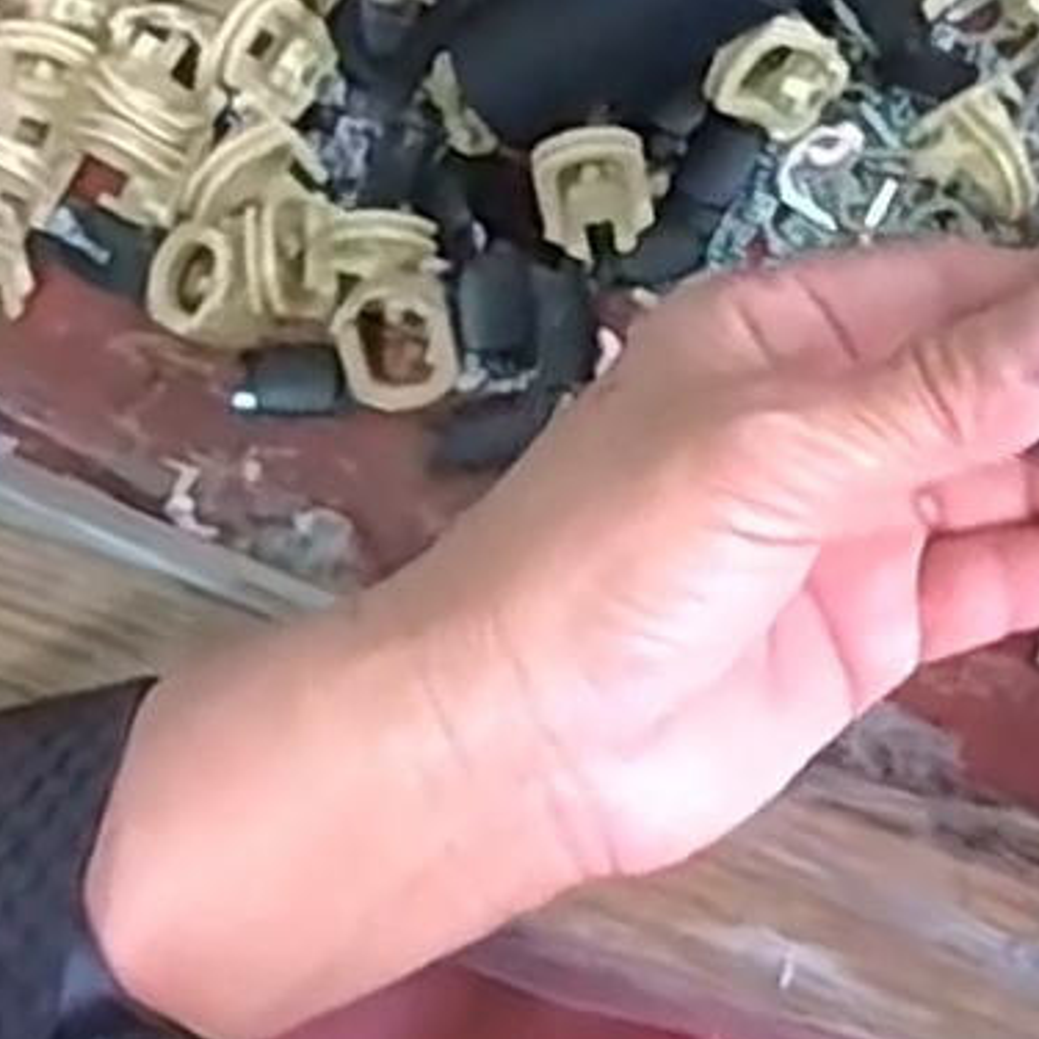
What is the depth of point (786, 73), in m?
0.340
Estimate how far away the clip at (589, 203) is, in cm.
35.1
